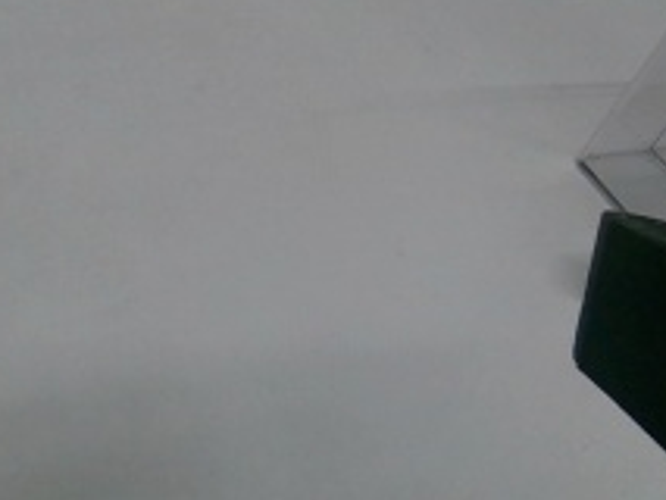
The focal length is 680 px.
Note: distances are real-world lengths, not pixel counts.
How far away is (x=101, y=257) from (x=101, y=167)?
41mm

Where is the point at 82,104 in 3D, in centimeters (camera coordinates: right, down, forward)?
(-9.5, -5.6, 24.7)

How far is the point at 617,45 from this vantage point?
15.50 inches

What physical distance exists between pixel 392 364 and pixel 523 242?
8.3 centimetres

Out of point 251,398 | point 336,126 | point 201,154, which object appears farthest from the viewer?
point 336,126

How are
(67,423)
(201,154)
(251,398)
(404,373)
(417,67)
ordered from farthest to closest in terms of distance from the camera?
(417,67), (201,154), (404,373), (251,398), (67,423)

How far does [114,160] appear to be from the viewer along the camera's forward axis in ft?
0.761

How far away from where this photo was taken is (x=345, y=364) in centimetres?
20.6

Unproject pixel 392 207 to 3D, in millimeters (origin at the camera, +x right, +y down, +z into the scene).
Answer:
(21, -16, 257)

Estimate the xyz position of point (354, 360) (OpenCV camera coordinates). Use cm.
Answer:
(0.6, 3.3, 20.7)

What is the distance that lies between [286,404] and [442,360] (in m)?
0.054

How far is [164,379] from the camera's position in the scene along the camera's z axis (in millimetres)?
184

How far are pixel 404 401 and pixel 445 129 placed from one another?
0.450 feet

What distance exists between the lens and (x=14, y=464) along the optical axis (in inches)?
6.19

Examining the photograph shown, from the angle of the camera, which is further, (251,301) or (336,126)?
(336,126)

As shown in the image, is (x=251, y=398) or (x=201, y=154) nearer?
(x=251, y=398)

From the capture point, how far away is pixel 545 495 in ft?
0.648

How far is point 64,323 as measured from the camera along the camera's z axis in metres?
0.185

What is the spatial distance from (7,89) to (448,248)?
0.573 ft

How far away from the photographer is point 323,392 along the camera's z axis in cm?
19.7

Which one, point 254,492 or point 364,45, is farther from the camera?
point 364,45

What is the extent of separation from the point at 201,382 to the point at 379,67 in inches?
7.37

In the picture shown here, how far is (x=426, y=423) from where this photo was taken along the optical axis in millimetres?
201
